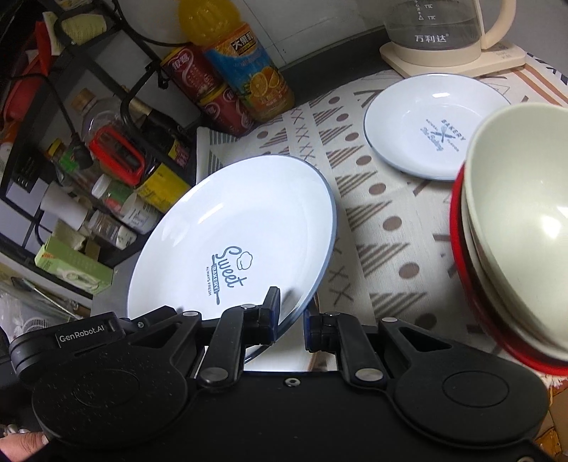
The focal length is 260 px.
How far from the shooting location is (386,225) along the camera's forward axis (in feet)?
0.742

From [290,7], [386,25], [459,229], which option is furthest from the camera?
[290,7]

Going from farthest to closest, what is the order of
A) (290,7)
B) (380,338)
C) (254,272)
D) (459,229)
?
(290,7)
(254,272)
(459,229)
(380,338)

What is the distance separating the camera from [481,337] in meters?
0.147

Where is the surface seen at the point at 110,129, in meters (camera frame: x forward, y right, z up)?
(0.259, -0.232, 0.134)

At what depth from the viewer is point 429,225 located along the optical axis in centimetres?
20.7

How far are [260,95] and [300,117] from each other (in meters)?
0.072

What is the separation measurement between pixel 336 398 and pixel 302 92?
0.439 meters

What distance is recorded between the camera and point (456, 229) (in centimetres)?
12.1

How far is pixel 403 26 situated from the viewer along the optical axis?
0.234 m

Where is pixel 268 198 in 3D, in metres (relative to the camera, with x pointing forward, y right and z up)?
(0.204, -0.019, 0.028)

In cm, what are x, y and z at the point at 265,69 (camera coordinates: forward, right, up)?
(33.2, -4.0, 24.0)

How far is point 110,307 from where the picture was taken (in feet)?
1.321

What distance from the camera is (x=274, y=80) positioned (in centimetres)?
35.2

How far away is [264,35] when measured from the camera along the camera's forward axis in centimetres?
35.0

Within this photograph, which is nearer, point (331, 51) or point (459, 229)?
point (459, 229)

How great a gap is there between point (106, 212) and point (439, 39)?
0.585 metres

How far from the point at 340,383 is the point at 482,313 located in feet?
0.293

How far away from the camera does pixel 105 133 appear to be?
10.09 inches

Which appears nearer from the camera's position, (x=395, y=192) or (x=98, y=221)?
(x=395, y=192)

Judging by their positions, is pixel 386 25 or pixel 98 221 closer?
pixel 386 25

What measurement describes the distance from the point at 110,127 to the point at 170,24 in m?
0.207

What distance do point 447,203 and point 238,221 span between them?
185mm
